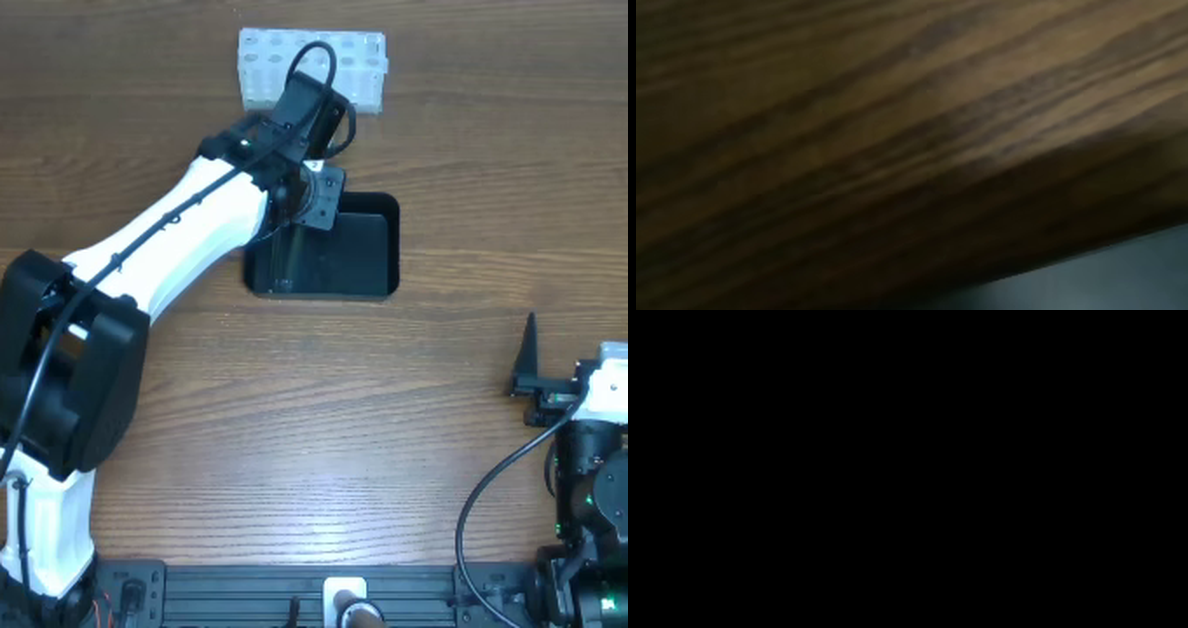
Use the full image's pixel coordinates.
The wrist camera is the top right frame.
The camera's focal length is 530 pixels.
Q1. Distance from the wooden table located at x=896, y=44 to the spot at pixel x=1069, y=302? Give it in cm.
A1. 9.2

Q2. Checking: how far is the wooden table located at x=896, y=44 from my camera right now? Give it in cm.
A2. 15.7

Q3. Along the viewing direction, how far away is the spot at pixel x=1069, y=302? Give it in cm.
A3. 15.4

Q4. I want to know how far the spot at pixel x=1059, y=124 is from the camera. Give it in cm.
A4. 15.8

